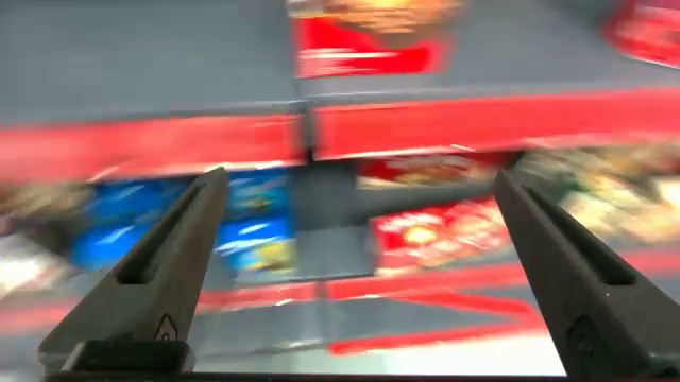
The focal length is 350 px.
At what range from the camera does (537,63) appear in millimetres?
273

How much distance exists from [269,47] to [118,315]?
0.890 feet

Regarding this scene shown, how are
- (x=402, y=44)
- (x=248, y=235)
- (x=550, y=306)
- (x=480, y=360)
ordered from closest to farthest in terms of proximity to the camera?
(x=550, y=306), (x=402, y=44), (x=248, y=235), (x=480, y=360)

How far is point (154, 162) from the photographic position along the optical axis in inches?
10.53

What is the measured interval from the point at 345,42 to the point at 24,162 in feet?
0.855

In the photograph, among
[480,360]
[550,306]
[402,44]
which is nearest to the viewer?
[550,306]

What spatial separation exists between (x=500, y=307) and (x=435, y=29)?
655 mm

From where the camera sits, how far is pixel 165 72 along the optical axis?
275mm

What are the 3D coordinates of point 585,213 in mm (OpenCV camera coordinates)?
(396, 39, 547)

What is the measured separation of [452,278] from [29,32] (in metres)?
0.616

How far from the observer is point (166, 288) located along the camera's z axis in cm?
7.8

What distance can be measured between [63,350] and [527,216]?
11.6cm

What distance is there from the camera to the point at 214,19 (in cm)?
31.3

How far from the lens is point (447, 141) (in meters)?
0.273

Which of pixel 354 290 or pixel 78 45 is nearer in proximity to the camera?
pixel 78 45

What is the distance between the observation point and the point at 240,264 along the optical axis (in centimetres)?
52.0

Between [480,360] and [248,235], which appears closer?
[248,235]

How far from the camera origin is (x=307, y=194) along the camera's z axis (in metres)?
0.646

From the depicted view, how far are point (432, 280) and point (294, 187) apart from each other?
0.296 metres

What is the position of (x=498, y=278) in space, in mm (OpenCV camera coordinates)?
(281, 157, 602)

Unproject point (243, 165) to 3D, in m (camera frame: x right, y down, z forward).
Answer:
(-0.073, -0.019, 0.267)

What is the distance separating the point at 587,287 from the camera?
77 millimetres

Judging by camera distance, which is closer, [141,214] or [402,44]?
[402,44]
